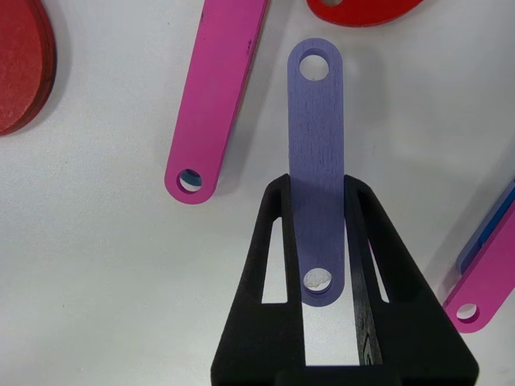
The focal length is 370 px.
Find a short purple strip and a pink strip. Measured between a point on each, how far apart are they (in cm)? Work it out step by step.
Short purple strip: at (316, 125), depth ~ 11.7 cm
Pink strip: at (217, 96), depth ~ 13.2 cm
Gap in the image plane ~ 3.8 cm
Depth gap = 13.2 - 11.7 = 1.5 cm
Distance = sqrt(gap in the image plane**2 + depth gap**2) = sqrt(3.8**2 + 1.5**2) = 4.1 cm
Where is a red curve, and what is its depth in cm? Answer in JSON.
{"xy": [4, 85], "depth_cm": 13.5}
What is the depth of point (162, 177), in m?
0.151
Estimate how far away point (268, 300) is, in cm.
16.5
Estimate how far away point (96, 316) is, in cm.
16.9
